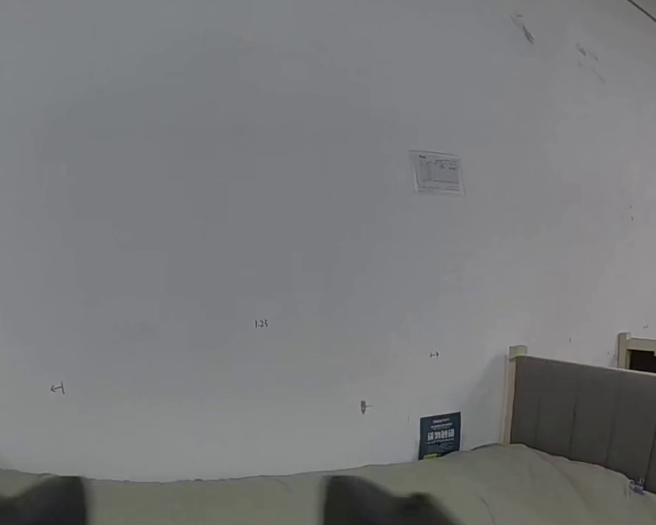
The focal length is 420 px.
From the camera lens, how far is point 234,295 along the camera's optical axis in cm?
123.6

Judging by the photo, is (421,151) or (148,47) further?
(421,151)

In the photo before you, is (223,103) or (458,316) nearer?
(223,103)

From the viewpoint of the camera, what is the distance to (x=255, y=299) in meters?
1.25

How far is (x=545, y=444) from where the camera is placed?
1.20 meters

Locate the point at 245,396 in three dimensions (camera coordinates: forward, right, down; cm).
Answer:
(120.7, -24.3, 41.0)

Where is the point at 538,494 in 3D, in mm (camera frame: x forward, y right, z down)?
(916, 595, 568)

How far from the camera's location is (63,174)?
111.1cm

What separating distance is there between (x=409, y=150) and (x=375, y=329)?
649 millimetres

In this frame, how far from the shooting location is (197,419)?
1.15 m

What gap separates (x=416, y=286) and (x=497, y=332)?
394 millimetres

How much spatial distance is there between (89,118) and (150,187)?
1.099 feet

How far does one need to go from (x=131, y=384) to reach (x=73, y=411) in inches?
8.26

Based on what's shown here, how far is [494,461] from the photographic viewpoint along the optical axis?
3.909ft

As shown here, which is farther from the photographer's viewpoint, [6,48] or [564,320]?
[564,320]

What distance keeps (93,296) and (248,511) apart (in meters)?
0.77

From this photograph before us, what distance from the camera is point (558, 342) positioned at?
5.326 ft

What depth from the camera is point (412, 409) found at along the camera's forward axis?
4.531 feet

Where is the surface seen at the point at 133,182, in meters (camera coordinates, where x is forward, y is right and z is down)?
(1.180, -0.592, -0.262)

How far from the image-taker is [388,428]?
52.96 inches

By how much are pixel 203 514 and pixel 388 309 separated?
856 millimetres
